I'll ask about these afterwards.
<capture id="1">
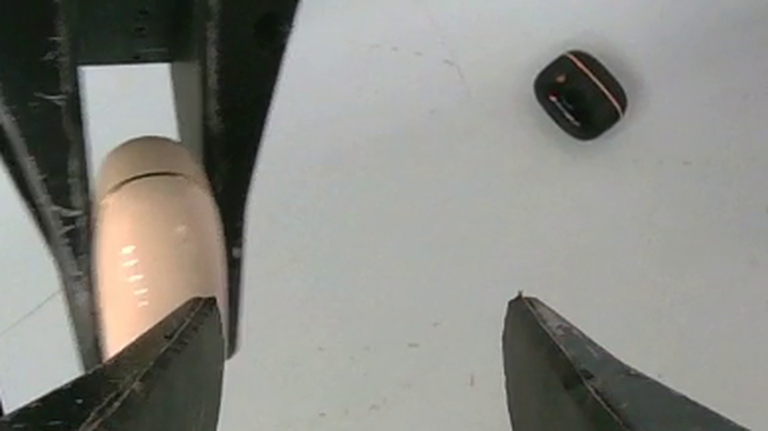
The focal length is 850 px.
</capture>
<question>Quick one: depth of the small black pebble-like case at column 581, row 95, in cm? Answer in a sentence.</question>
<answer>The distance from the camera to the small black pebble-like case at column 581, row 95 comes out to 50.5 cm.</answer>
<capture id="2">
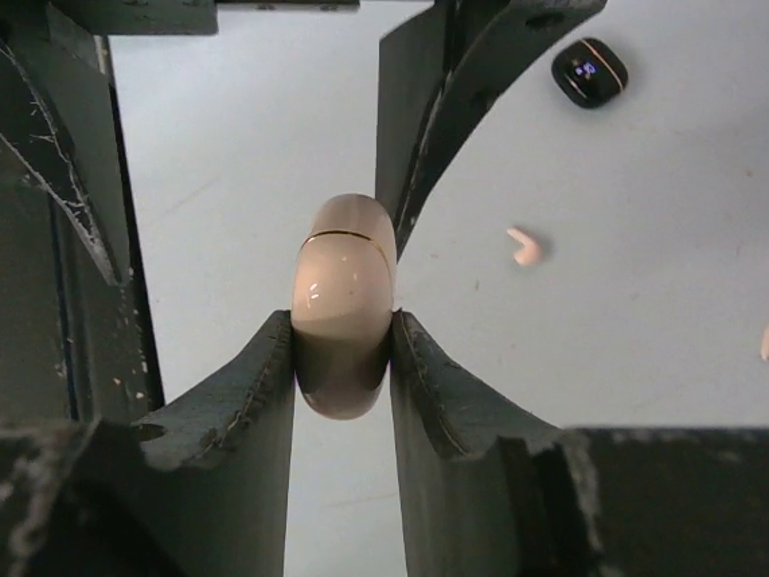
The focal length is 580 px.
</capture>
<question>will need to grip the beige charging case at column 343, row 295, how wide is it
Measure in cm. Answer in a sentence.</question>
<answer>The physical width of the beige charging case at column 343, row 295 comes out to 2.2 cm.</answer>
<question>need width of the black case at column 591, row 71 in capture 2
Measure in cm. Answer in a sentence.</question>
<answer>In reality, the black case at column 591, row 71 in capture 2 is 4.3 cm wide.</answer>
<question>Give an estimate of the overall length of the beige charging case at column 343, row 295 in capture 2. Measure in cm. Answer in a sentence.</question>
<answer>The object referred to as the beige charging case at column 343, row 295 in capture 2 is roughly 5.4 cm long.</answer>
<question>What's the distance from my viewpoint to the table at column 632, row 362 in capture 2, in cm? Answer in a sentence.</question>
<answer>Measured from the camera, the table at column 632, row 362 in capture 2 is 39.3 cm away.</answer>
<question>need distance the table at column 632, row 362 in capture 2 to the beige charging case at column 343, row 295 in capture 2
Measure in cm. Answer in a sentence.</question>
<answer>Measured in 3D, the distance from the table at column 632, row 362 in capture 2 to the beige charging case at column 343, row 295 in capture 2 is 34.1 cm.</answer>
